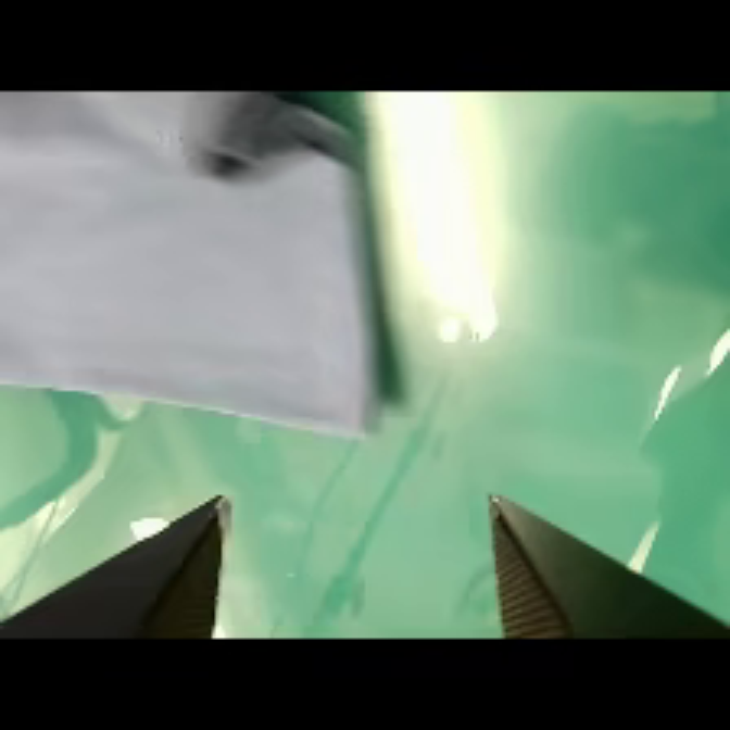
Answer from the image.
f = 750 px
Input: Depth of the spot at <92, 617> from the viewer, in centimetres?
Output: That's 11.1cm.
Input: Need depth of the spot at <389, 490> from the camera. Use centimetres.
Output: 29.8cm from the camera.
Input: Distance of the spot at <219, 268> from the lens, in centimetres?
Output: 26.4cm from the camera.
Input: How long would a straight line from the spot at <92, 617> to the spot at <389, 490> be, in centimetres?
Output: They're about 19.8cm apart.
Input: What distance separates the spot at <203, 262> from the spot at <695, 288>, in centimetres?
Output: Close to 15.7cm.
